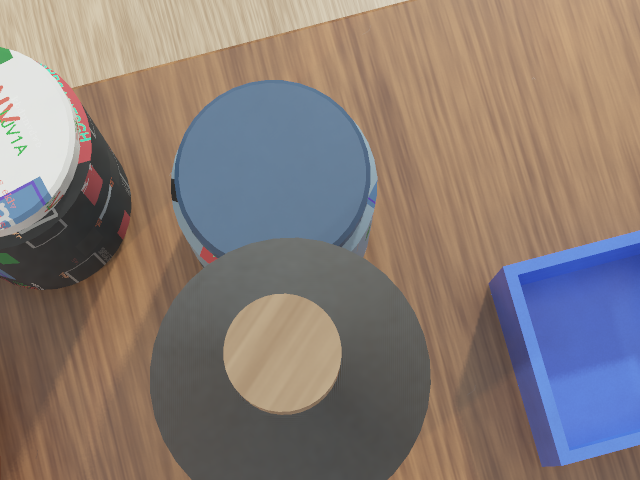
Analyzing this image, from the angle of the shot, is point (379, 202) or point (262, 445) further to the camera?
point (379, 202)

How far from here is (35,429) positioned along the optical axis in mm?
636

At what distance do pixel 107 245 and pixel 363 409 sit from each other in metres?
0.280

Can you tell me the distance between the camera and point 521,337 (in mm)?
596

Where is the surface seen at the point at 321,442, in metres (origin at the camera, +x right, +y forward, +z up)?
(0.000, 0.367, -0.057)

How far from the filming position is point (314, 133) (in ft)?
1.781

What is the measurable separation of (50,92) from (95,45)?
1.156 m

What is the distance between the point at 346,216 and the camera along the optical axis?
1.760 feet

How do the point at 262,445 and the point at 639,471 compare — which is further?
the point at 639,471

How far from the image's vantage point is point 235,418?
1.188 ft

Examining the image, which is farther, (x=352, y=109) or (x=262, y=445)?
(x=352, y=109)

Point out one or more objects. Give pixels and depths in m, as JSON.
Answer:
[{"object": "jar", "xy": [273, 171], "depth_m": 0.540}]

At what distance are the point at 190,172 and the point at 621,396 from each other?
245 millimetres

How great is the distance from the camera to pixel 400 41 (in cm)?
67.0

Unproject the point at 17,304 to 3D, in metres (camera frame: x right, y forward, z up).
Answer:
(-0.150, 0.647, -0.032)

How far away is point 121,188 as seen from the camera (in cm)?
61.8

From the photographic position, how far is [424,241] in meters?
0.652

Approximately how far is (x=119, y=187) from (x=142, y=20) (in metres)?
1.081
